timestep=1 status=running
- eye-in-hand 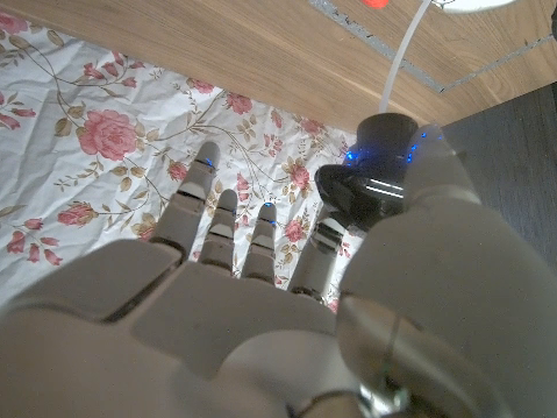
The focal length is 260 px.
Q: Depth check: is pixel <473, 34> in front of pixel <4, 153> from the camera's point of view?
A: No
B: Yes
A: A
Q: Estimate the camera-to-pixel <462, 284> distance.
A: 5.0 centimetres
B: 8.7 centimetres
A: A
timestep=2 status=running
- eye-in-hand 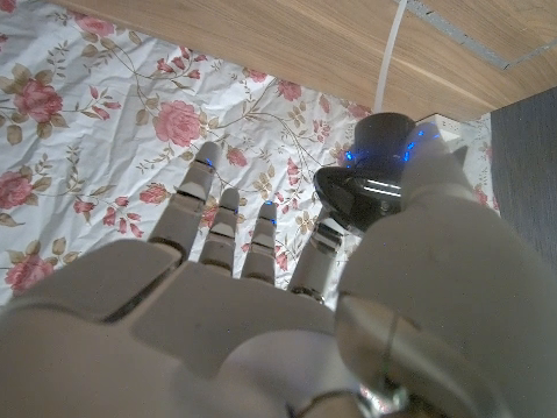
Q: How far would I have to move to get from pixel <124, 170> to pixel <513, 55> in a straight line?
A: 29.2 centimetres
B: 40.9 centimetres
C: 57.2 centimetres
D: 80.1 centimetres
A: D
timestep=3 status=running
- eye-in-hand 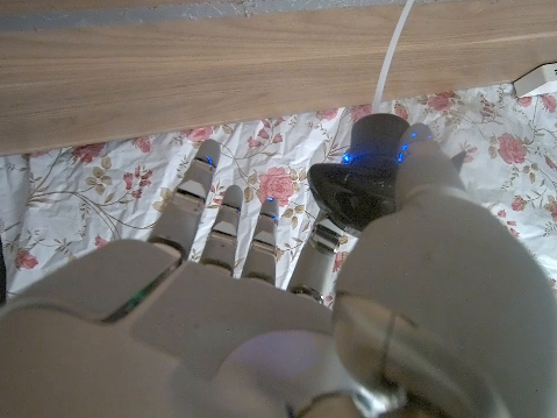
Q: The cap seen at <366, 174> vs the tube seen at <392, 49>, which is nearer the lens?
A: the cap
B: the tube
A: A
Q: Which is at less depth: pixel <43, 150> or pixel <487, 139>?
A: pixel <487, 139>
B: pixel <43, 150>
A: B
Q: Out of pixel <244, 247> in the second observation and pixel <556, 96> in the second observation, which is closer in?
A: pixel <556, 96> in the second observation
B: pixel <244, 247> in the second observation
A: B
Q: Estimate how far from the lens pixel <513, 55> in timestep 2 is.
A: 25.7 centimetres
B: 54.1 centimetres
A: B
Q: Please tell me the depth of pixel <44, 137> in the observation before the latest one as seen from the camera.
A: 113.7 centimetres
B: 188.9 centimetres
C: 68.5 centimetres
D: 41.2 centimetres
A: D
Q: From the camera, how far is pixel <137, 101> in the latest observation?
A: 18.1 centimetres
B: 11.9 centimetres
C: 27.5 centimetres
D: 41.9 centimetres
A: D
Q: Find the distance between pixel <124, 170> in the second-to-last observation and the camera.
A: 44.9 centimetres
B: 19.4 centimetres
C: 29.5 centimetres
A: A
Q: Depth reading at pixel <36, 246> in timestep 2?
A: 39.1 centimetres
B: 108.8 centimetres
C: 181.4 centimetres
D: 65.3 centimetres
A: A
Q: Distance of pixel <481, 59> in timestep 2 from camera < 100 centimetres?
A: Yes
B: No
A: A
